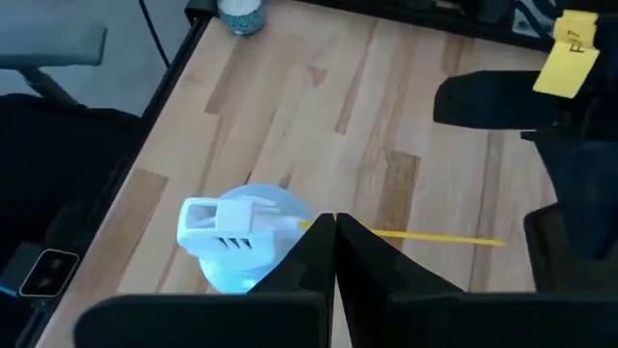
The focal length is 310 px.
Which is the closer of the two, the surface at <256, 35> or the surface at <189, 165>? The surface at <189, 165>.
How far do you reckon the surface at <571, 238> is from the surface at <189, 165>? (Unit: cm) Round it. 34 cm.
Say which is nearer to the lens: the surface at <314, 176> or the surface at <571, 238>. The surface at <571, 238>.
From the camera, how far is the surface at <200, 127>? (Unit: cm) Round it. 38 cm.
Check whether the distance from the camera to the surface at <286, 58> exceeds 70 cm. No.
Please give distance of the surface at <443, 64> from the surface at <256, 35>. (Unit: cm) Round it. 25 cm.
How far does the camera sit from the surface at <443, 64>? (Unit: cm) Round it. 39 cm.
